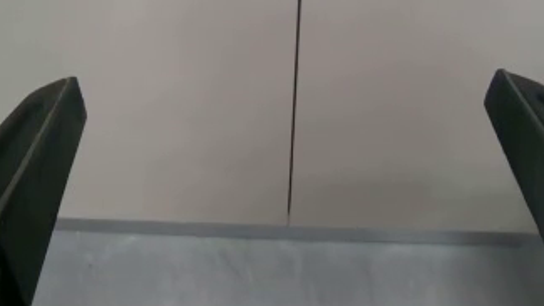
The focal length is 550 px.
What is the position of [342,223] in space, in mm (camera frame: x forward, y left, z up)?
(798, -99, -100)

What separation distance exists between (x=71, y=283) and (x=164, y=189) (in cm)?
17.2

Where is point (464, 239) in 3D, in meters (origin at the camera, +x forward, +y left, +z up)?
(0.774, -0.264, -0.119)

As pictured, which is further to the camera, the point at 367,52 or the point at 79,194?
the point at 79,194

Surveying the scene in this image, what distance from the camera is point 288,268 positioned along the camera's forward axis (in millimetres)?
737

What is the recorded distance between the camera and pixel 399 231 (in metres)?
0.772

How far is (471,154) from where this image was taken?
694mm

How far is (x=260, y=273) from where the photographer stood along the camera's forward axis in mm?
732

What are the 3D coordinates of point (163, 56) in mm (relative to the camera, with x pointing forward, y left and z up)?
(590, 121, 107)

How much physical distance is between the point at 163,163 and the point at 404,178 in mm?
319

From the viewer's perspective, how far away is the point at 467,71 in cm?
59.6

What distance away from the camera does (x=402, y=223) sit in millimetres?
797

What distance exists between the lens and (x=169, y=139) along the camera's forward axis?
0.685m

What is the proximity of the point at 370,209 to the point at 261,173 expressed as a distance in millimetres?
168

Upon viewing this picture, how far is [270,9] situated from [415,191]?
1.137 feet

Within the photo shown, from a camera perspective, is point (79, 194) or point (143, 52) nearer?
point (143, 52)

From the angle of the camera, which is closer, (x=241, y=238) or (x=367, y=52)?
(x=367, y=52)

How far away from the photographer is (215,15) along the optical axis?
1.805 ft

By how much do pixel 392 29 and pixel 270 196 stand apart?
0.989ft

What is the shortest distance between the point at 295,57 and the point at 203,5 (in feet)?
0.379

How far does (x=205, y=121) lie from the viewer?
0.660 meters
